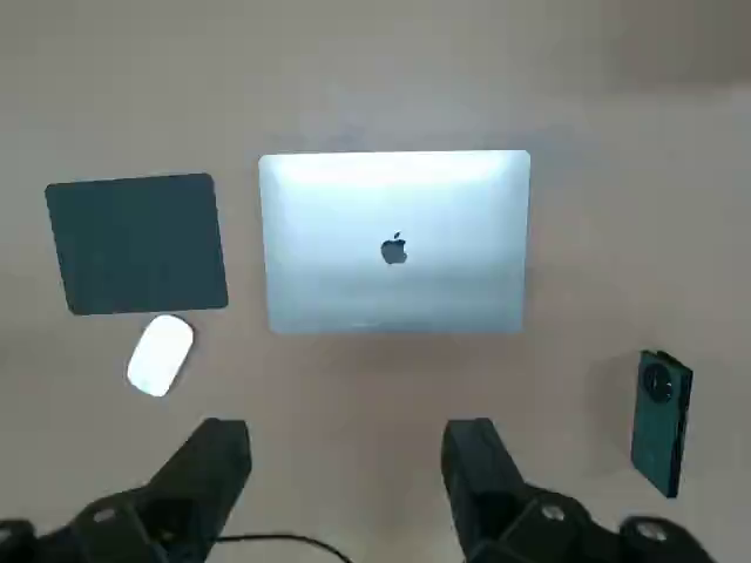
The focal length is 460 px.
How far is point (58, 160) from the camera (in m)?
0.535
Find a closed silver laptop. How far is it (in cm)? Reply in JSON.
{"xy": [394, 242], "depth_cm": 53.1}
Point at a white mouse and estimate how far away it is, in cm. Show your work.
Pixel: (161, 354)
Endpoints: (138, 343), (182, 365)
Size in the image = sqrt((182 - 138)^2 + (365 - 343)^2) = 49 px
True size: about 6.0 cm
Distance = focal length * true size / size in the image = 460 * 6.0 / 49 = 56.3 cm
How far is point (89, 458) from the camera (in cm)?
61.3
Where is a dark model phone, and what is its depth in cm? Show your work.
Pixel: (661, 424)
Endpoints: (654, 486), (667, 354)
Size in the image = sqrt((667 - 654)^2 + (486 - 354)^2) = 133 px
True size: about 16.3 cm
Distance = focal length * true size / size in the image = 460 * 16.3 / 133 = 56.4 cm
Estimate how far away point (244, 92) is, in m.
0.512
